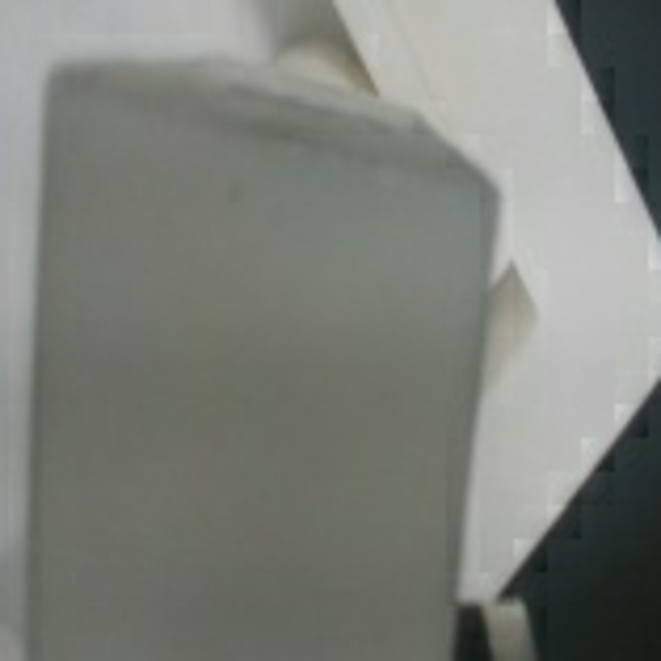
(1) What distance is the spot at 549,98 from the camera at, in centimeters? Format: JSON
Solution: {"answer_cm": 11.1}
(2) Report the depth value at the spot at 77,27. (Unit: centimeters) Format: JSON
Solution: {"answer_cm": 13.8}
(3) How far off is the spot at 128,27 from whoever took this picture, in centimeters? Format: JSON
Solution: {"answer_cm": 13.7}
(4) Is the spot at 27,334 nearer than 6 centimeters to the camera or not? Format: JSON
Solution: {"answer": false}
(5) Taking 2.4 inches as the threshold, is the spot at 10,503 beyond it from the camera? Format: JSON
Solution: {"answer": true}
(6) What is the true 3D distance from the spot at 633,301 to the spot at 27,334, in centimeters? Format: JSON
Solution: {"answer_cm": 12.2}
